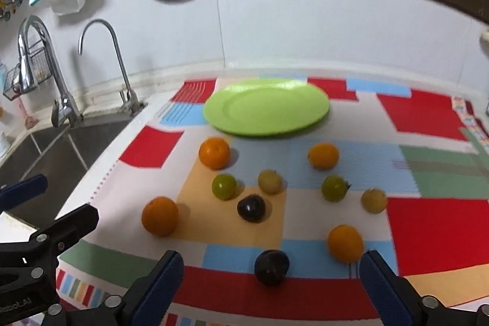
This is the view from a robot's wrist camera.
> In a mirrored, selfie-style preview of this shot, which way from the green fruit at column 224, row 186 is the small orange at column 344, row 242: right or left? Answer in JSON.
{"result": "left"}
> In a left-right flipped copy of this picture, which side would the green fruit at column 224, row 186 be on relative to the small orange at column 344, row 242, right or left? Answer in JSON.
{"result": "right"}
